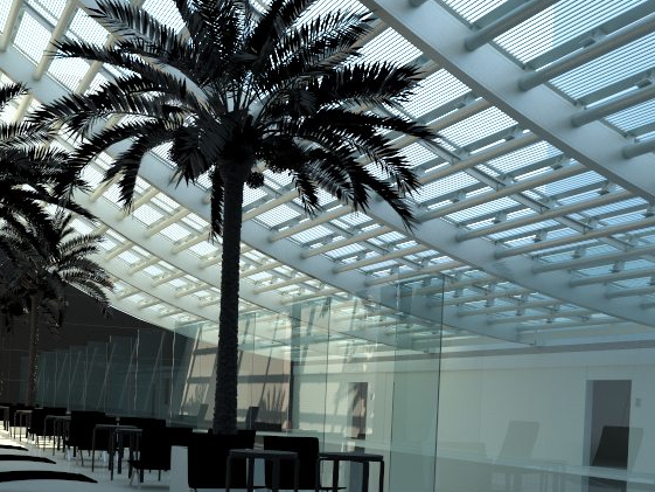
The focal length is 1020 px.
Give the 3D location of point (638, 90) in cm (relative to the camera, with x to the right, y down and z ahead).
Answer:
(392, -191, 1363)

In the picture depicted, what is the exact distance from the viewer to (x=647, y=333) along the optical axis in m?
7.61

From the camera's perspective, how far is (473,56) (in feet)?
46.9

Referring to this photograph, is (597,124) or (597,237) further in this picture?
(597,237)

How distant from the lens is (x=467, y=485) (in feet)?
31.4

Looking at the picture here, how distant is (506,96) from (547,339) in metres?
6.37

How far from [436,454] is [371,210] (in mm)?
10469

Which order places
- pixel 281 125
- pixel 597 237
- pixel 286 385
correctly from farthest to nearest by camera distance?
pixel 597 237, pixel 286 385, pixel 281 125

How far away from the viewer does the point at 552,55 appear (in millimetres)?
14276

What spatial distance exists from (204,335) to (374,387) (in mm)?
6900

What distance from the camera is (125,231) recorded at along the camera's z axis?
3060 cm

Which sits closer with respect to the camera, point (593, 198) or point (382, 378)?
point (382, 378)

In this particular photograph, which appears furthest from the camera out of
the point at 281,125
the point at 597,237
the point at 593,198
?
the point at 597,237

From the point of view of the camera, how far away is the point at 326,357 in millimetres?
12901

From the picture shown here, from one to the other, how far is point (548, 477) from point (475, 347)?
167 cm

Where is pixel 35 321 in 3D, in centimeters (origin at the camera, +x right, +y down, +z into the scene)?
(-880, 226, 3033)

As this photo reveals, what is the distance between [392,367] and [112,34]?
1022 centimetres

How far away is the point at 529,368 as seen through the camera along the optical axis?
29.2ft

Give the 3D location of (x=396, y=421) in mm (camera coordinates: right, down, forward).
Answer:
(689, 1735, 10039)

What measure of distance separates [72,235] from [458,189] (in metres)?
20.1

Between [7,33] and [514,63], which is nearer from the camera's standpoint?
[514,63]

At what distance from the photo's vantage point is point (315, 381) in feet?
42.0

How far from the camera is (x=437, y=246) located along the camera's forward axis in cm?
2076
